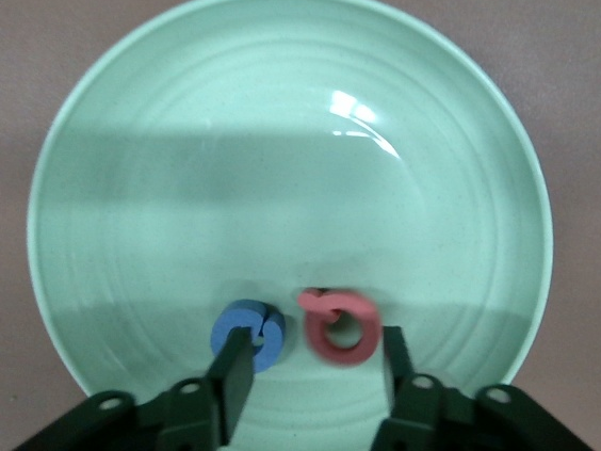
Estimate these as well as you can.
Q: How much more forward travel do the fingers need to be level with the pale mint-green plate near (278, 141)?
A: 1.2 cm
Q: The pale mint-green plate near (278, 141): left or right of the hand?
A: left
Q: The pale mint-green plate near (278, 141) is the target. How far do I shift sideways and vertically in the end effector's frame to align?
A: 1.5 cm left, then 8.1 cm up
